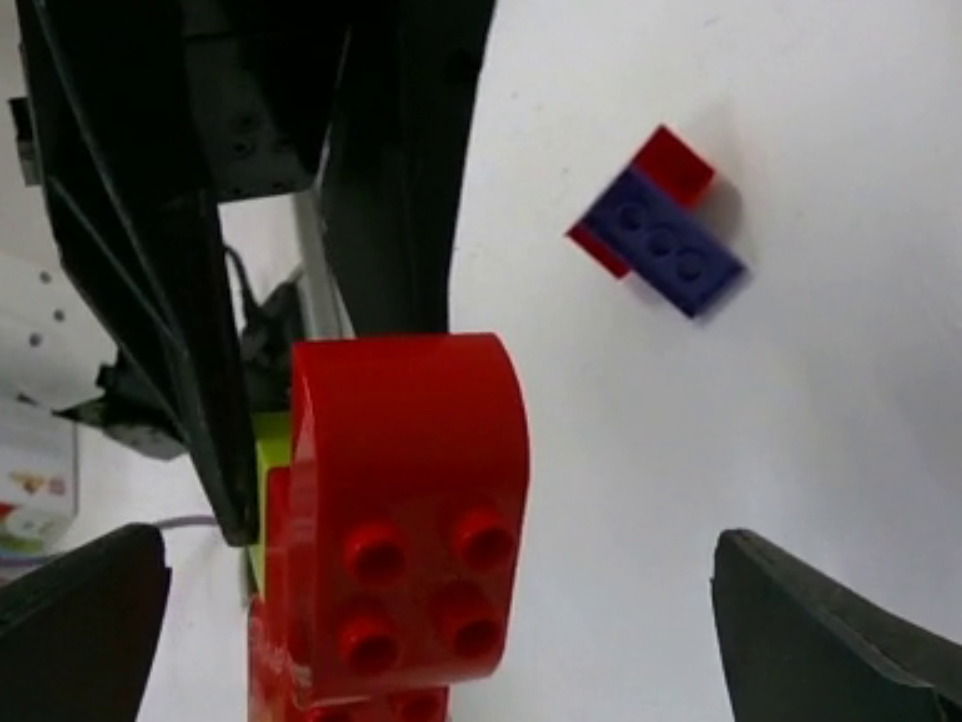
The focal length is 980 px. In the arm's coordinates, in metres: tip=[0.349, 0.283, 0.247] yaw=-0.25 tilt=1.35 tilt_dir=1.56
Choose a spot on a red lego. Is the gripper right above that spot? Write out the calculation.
Red lego: pixel (411, 438)
Spot straight below the gripper: (435, 545)
Gap right in the image ≈ 0.012 m, after correcting for the viewing angle (in raw pixels, the point is left of the landing spot)
Gap up in the image ≈ 0.010 m
Image right, in the arm's axes = (cos(yaw), sin(yaw)) = (cos(-0.25), sin(-0.25)) = (0.969, -0.247)
Image up, in the arm's axes = (-sin(yaw), cos(yaw)) = (0.247, 0.969)
Move = gap right × image right + gap up × image up = 0.012 × (0.969, -0.247) + 0.010 × (0.247, 0.969) = (0.014, 0.007) m
New position = tip + move = (0.349, 0.283) + (0.014, 0.007) = (0.363, 0.290) m
Distance to move = √(0.014² + 0.007²) = 0.016 m
Lined up (within 0.02 m)? 0.016 < 0.02, so yes
